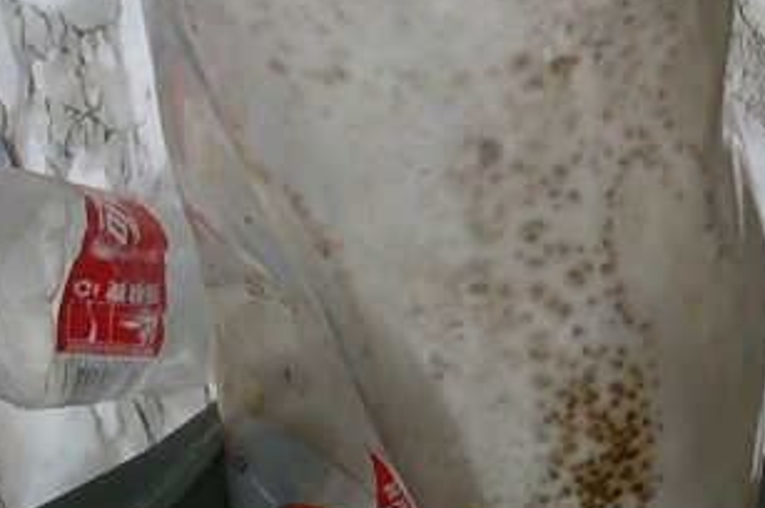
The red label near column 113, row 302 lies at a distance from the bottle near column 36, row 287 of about 2.2 centimeters.
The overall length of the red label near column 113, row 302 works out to 4.3 centimeters.
